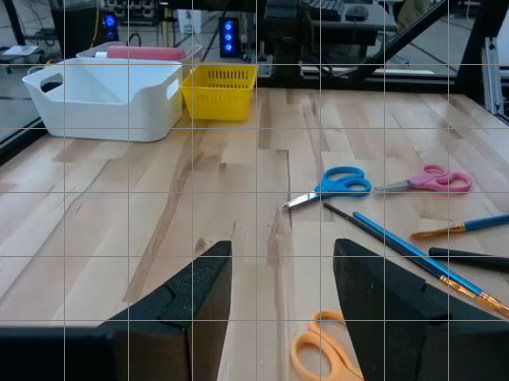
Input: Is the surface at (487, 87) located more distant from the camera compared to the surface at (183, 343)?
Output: Yes
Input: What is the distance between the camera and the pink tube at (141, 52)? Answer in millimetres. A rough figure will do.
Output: 602
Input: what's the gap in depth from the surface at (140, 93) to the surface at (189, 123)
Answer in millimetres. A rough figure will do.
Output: 106
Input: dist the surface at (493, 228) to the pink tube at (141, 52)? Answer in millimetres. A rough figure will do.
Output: 582
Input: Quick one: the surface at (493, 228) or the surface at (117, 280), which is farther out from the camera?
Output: surface at (493, 228)
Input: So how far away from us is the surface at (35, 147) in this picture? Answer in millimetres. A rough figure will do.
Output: 477
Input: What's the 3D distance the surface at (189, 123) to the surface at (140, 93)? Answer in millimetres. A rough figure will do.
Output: 116
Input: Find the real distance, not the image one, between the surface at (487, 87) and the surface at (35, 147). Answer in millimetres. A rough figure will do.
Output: 772
